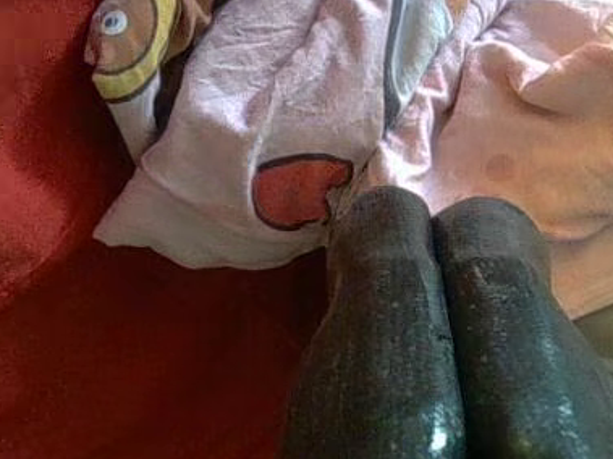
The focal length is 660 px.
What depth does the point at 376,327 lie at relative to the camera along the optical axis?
6.3 cm

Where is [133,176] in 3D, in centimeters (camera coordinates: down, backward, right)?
(-2.7, -34.1, -8.7)

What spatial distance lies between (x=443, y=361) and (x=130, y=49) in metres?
0.274

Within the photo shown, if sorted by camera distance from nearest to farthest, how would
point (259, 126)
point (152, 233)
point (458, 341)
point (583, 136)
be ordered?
point (458, 341) < point (583, 136) < point (259, 126) < point (152, 233)

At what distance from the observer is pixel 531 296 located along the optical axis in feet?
0.216

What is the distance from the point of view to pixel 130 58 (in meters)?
0.302

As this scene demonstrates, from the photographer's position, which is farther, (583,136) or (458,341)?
(583,136)

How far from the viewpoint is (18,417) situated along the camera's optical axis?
39.2cm

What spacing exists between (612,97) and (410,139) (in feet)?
0.331

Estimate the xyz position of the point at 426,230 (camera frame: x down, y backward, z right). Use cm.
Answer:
(0.0, -8.4, 1.6)

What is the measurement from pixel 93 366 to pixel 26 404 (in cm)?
4.1

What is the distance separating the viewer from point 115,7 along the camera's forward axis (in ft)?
0.988

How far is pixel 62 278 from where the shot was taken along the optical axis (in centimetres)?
35.9

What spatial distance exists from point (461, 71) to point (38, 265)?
240 mm

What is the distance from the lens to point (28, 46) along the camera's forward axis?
10.81 inches

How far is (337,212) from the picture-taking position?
36.0 centimetres

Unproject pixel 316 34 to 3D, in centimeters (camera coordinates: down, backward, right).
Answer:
(-9.9, -32.9, 0.5)

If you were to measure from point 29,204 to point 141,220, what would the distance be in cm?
5.4

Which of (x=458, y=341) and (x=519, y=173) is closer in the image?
(x=458, y=341)

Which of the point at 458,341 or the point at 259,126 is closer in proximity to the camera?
the point at 458,341

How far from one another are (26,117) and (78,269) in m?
0.099

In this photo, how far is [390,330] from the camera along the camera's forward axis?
0.062 m

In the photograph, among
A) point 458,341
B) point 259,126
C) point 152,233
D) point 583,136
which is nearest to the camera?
point 458,341
